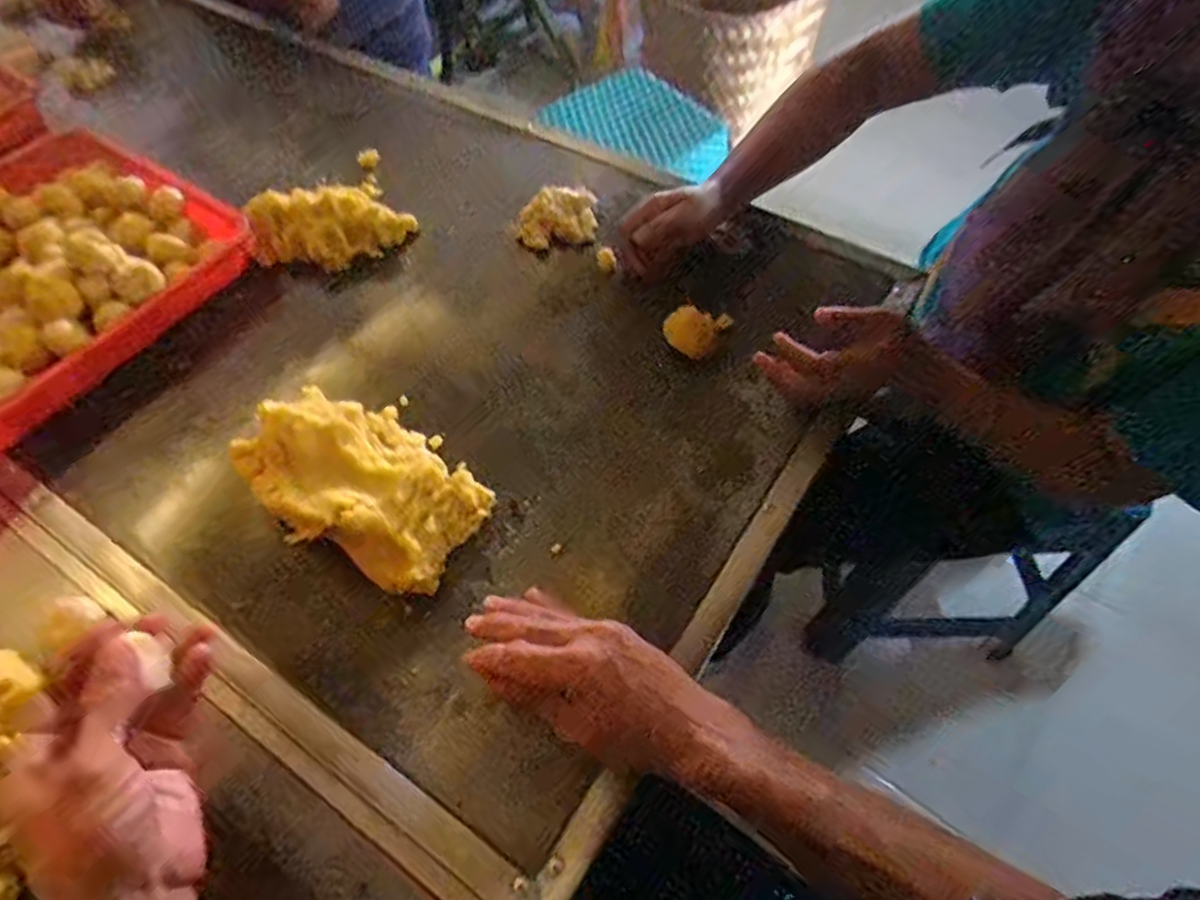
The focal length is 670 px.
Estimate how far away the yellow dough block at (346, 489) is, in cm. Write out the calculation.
Endpoints: (259, 404), (461, 546)
True size ≈ 17.9 cm
Apparent size = sqrt((461 - 259)^2 + (546 - 404)^2) = 247 px
Distance from the camera = focal length * true size / apparent size = 670 * 17.9 / 247 = 48.6 cm
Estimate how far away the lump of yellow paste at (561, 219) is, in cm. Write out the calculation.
Endpoints: (514, 223), (598, 223)
True size ≈ 8.3 cm
Apparent size = 598 - 514 = 84 px
Distance from the camera = focal length * true size / apparent size = 670 * 8.3 / 84 = 66.2 cm
